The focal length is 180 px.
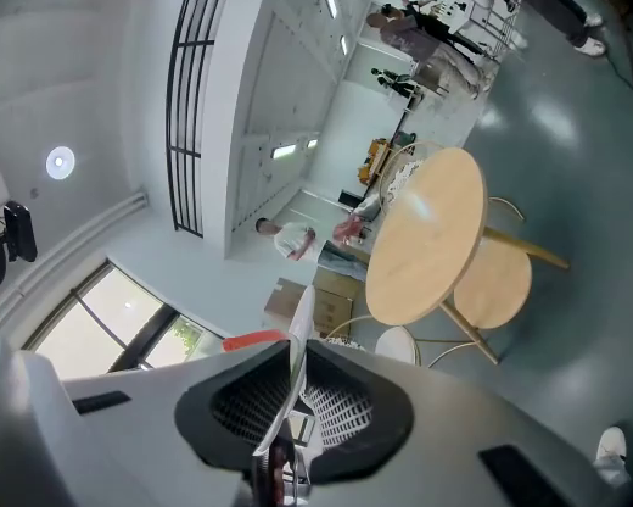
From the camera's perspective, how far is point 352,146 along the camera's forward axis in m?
6.098

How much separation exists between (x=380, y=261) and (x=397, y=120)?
6.861m

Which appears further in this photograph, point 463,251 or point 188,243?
point 188,243

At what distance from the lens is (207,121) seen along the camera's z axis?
1.692m

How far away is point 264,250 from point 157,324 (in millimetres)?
2330

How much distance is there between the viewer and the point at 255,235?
378.8cm

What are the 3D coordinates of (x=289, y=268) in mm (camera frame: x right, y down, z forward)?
(-530, 296, 3532)

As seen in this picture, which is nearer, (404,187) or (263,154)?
(404,187)

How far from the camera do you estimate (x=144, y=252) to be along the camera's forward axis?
8.199 feet

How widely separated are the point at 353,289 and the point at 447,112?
371.4cm

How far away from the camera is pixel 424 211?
0.516m

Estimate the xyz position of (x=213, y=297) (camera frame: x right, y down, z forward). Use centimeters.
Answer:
(-157.8, 69.3, 253.5)

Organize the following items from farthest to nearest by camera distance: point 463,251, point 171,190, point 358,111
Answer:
point 358,111 → point 171,190 → point 463,251

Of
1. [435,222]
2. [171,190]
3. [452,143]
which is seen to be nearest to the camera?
[435,222]

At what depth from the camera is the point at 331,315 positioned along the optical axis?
2.717 metres

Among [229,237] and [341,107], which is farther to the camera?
[341,107]

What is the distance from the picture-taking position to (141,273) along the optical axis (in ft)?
7.433

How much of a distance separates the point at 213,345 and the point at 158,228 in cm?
259.5

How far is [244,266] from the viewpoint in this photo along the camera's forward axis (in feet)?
10.337

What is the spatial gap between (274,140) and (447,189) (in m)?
3.747

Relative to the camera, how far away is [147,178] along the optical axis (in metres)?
2.639

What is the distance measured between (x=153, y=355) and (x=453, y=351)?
3439mm

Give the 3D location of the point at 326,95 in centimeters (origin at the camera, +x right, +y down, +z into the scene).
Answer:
(42.9, -496.4, 477.3)
